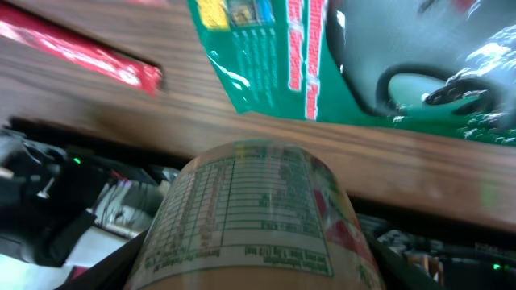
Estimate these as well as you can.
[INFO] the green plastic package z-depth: 11.6 centimetres
